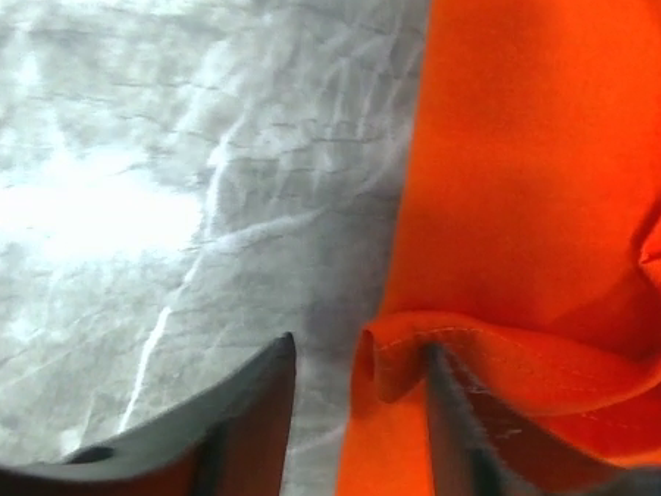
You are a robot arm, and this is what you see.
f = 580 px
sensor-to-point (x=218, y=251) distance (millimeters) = 153
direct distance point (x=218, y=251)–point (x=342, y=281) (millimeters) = 34
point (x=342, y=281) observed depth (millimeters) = 158
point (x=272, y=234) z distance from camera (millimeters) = 152
